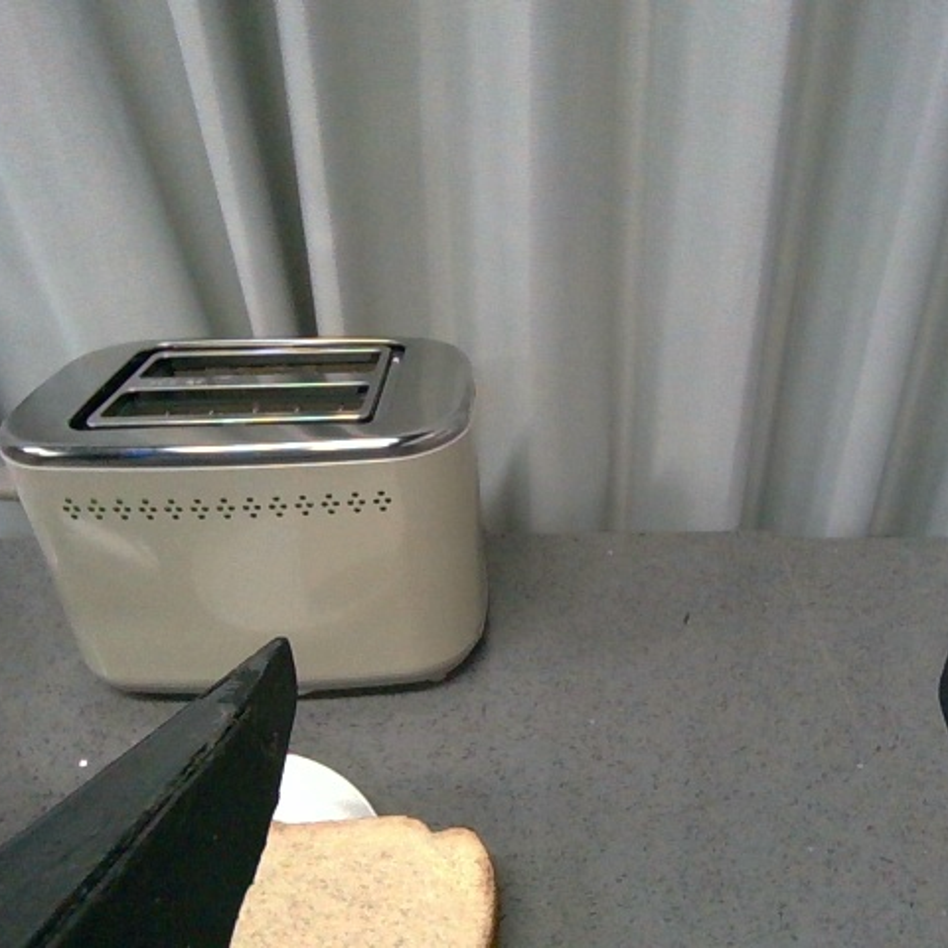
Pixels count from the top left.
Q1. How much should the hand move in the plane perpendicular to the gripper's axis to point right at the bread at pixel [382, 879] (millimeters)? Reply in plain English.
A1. For the TCP to aim directly at the bread at pixel [382, 879], the required in-plane correction is 78 millimetres to the left and 258 millimetres down.

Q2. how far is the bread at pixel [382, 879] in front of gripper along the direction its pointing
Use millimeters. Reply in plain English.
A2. Counting only the direction the gripper points, the bread at pixel [382, 879] is ahead of the jaw tips by 137 millimetres.

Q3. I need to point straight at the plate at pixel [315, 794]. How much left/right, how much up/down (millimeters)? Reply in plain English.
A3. Pointing the fingers straight at the plate at pixel [315, 794] calls for a shift of 126 millimetres to the left and 277 millimetres down.

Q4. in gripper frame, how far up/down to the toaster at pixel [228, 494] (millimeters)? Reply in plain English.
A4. The up/down move of the end effector in its own frame that lines it up with the toaster at pixel [228, 494] is 135 millimetres down.

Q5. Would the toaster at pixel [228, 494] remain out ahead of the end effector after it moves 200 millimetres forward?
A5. yes

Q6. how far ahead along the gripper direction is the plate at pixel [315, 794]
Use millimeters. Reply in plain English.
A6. The axial distance from the jaws to the plate at pixel [315, 794] is 197 millimetres.

